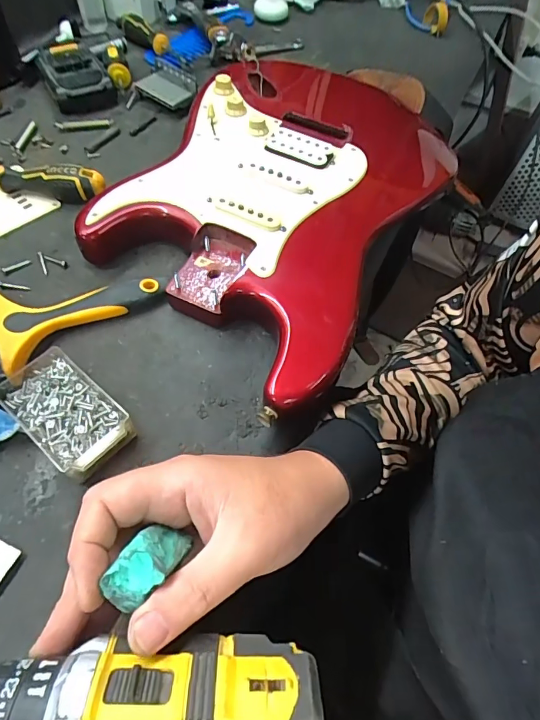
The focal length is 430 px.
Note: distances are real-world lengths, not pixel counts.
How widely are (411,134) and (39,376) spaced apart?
927mm

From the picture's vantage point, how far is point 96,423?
0.313 metres

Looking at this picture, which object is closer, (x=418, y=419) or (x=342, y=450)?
(x=342, y=450)

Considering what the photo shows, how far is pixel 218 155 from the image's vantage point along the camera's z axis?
437 mm

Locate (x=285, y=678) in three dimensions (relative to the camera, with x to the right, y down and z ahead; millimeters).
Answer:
(7, 143, 191)

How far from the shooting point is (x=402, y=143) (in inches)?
36.69

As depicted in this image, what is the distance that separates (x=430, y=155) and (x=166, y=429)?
103.0 centimetres

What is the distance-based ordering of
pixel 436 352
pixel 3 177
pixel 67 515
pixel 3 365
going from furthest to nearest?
pixel 3 177, pixel 436 352, pixel 3 365, pixel 67 515

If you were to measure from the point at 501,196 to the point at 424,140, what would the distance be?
8.57 inches

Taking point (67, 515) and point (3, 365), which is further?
point (3, 365)

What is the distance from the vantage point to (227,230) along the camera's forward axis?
0.392 meters

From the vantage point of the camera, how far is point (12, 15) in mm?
656

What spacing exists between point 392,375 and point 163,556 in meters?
0.233

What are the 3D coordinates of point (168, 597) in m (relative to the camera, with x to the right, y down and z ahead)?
(-0.047, 0.111, 0.198)

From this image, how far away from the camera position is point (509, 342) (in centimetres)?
32.8

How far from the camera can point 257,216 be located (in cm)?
38.5

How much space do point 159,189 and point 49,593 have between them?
34.1cm

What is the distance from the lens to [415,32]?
654 mm

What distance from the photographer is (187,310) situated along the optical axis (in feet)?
1.231

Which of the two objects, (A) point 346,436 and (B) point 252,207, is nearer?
(A) point 346,436

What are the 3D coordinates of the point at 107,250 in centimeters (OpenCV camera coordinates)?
(-15.3, -10.3, 40.2)

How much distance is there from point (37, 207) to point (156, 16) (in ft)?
1.728

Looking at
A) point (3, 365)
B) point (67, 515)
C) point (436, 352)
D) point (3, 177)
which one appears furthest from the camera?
point (3, 177)
